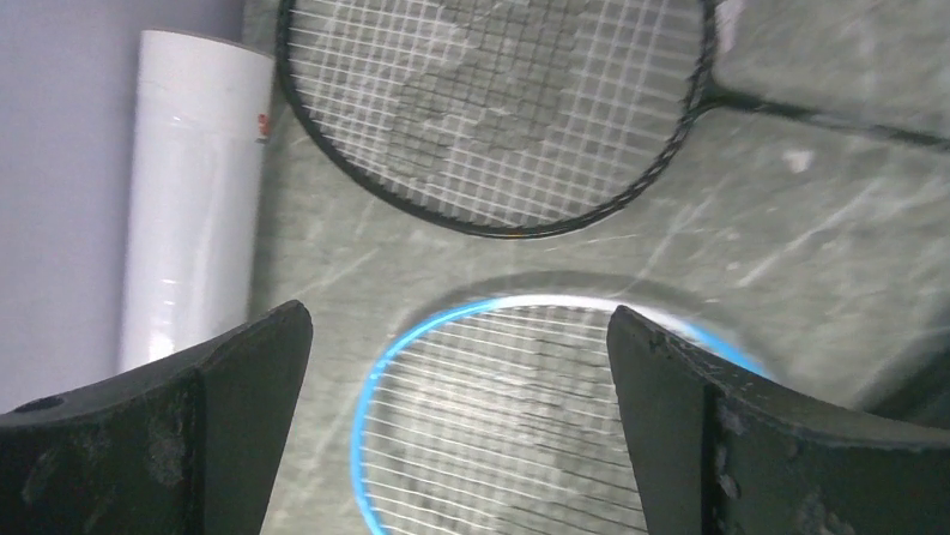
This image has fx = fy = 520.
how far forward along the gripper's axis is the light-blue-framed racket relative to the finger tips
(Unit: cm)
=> 2.3 cm
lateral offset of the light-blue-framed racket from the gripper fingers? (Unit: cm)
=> 1.2 cm right
